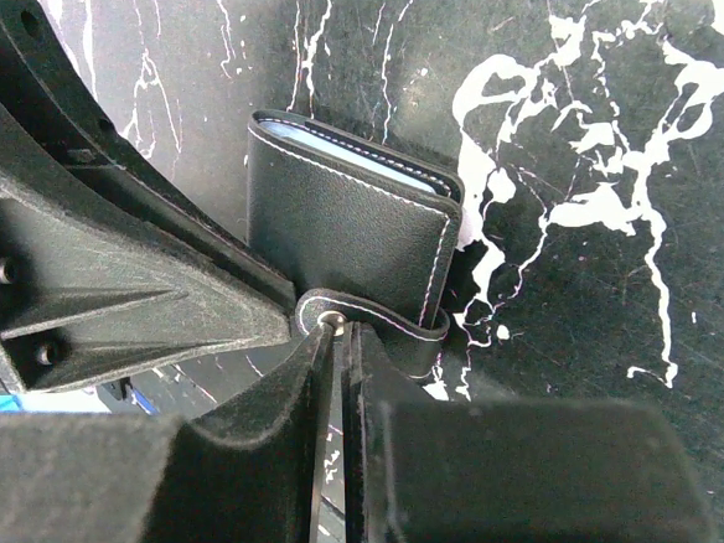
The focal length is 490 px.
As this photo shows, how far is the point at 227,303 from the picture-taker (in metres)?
0.147

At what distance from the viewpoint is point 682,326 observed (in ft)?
0.366

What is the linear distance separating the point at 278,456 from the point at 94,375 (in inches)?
4.36

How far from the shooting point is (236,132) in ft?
0.594

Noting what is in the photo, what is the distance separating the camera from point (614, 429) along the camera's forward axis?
0.110 feet

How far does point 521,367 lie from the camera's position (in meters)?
0.143

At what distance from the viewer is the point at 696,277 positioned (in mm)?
106

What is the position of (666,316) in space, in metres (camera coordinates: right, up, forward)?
(0.071, -0.011, 0.113)

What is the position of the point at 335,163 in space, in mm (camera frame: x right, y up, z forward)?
(-7, 30, 135)

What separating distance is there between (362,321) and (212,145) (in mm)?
100

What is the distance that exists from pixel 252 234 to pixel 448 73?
86 millimetres

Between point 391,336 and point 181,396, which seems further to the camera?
point 181,396

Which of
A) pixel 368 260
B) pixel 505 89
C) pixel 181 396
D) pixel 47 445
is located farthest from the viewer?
pixel 181 396

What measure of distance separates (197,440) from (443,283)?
103 millimetres

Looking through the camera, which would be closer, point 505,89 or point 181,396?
point 505,89

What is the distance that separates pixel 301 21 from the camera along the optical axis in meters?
0.145

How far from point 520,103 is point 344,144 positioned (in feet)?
0.174

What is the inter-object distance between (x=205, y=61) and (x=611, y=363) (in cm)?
16.6

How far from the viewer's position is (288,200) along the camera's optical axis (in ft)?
0.495

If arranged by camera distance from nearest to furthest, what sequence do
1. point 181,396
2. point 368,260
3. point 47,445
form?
point 47,445 → point 368,260 → point 181,396

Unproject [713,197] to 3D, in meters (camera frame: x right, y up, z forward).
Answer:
(0.072, 0.015, 0.099)

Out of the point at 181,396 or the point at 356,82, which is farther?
the point at 181,396

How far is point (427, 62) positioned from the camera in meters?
0.126
